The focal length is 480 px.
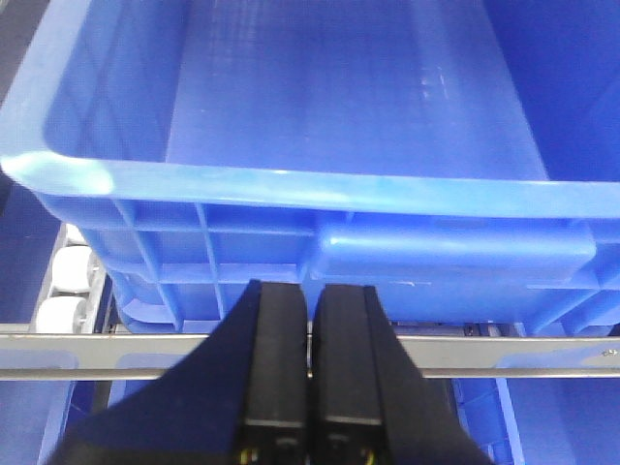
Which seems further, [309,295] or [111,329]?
[111,329]

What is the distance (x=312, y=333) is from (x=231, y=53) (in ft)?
1.269

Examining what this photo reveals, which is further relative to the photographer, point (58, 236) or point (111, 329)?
point (58, 236)

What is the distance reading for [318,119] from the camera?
0.405 m

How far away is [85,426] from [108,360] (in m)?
0.263

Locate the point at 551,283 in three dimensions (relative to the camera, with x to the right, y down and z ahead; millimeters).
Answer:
(107, 31, 204)

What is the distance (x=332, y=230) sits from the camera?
181mm

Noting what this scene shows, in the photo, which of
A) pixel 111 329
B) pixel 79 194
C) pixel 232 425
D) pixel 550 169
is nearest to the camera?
pixel 232 425

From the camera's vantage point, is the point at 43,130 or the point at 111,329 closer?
the point at 43,130

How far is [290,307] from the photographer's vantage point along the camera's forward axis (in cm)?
10.5

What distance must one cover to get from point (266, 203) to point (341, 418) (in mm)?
98

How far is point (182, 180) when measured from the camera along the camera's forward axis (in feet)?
0.537

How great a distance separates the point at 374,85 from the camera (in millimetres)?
435

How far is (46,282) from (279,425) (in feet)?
0.982

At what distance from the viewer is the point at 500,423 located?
0.661 meters

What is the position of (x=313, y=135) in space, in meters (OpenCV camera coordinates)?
(0.012, -0.063, 0.394)

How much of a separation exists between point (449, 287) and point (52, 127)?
0.657 ft

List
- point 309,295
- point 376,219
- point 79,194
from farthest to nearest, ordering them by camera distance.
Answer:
point 309,295, point 376,219, point 79,194

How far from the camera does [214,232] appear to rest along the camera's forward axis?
0.198m

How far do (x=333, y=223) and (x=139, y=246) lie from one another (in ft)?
0.264

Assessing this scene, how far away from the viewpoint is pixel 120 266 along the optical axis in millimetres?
227

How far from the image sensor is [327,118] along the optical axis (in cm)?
40.6

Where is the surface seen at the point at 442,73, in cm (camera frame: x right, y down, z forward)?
(13.4, -13.0, 45.1)
